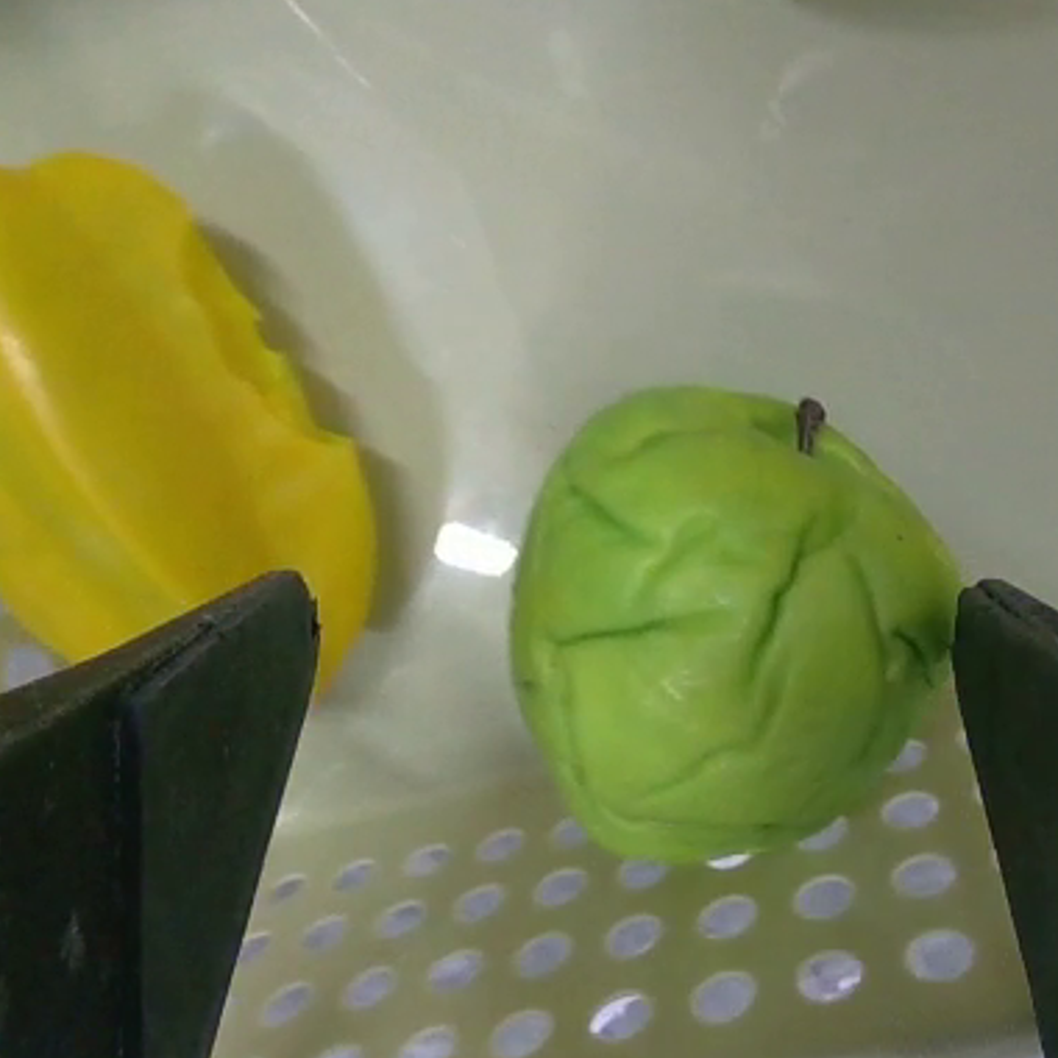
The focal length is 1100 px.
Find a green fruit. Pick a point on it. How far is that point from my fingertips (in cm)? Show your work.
Where the fingertips would meet: pixel (652, 586), depth ≈ 14.9 cm
Green fruit: pixel (739, 602), depth ≈ 13.9 cm
Ahead = object depth − fingertip depth = 13.9 − 14.9 = -1.0 cm
Right of the fingertips ≈ 1.1 cm
Down from the fingertips ≈ 0.1 cm
Straight-line distance = √(ahead² + right² + down²) = √((-1.0)² + 1.1² + 0.1²) = 1.5 cm
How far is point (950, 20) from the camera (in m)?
0.173
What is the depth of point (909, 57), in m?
0.175
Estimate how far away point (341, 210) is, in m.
0.191
